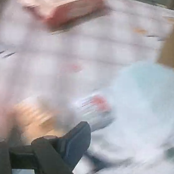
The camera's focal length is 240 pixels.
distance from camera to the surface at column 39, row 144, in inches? 4.0 in
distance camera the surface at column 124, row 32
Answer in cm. 51.4 cm
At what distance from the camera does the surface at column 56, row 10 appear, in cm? 44.6 cm
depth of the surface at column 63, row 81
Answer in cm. 37.8 cm
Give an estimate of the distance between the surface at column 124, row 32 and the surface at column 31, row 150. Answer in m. 0.453 m
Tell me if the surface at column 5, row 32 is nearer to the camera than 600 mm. yep
